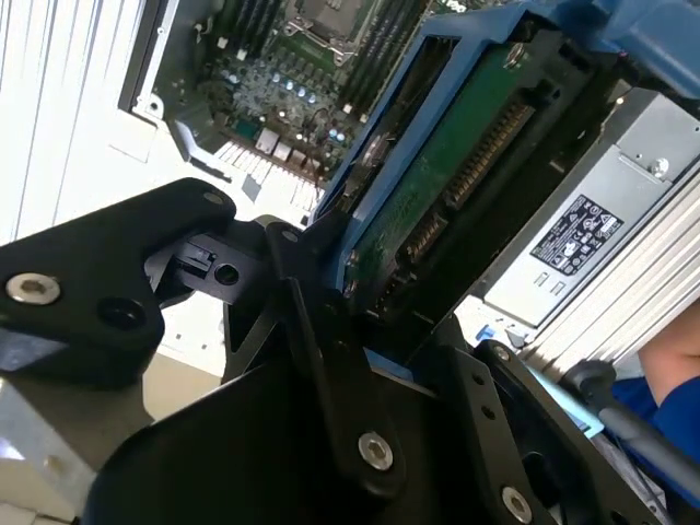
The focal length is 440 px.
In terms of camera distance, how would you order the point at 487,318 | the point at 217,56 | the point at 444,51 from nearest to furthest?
the point at 444,51
the point at 487,318
the point at 217,56

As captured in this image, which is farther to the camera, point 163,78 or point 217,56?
point 217,56

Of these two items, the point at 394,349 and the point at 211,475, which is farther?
the point at 394,349

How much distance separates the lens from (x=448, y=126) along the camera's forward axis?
0.113 meters

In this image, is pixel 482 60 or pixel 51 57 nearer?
pixel 482 60

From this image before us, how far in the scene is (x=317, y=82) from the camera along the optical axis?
45.1 centimetres

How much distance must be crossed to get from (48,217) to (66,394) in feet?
1.986

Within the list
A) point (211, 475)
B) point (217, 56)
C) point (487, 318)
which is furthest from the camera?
point (217, 56)

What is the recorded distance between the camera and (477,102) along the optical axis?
10.4 cm

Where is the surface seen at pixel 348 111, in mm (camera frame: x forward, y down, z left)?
(454, -156, -1)

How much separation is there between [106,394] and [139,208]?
44 mm

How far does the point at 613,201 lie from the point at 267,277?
34.7cm

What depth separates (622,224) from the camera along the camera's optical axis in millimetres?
364

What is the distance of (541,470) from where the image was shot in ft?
0.324

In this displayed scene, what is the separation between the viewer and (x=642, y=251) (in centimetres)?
56.5

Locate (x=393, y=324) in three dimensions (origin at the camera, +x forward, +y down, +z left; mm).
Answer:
(113, 17, -12)

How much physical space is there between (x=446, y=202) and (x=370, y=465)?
6.2 cm

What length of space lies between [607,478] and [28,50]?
0.610m

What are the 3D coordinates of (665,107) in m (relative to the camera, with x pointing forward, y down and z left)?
(0.318, -0.113, -0.236)

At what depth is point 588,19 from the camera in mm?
87

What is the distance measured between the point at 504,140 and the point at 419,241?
0.099ft

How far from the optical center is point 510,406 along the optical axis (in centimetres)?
11.1

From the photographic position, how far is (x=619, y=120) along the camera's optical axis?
0.339m
